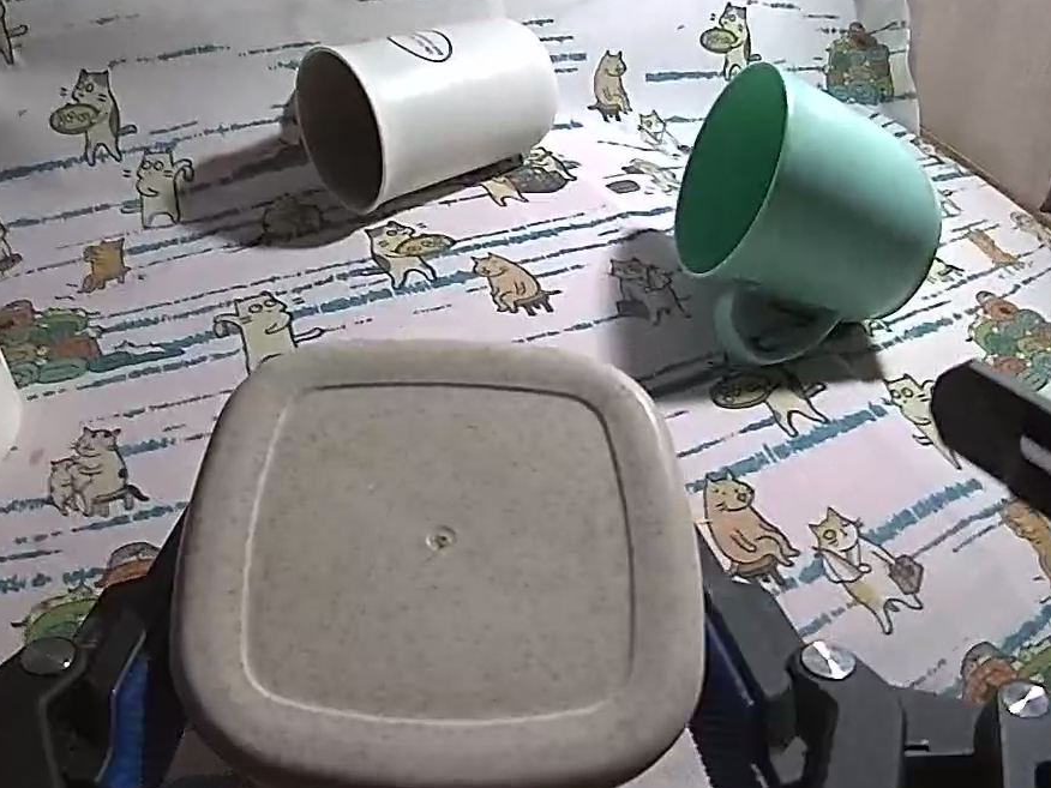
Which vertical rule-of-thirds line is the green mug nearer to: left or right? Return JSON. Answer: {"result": "right"}
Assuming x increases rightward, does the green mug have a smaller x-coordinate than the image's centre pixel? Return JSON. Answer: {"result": "no"}
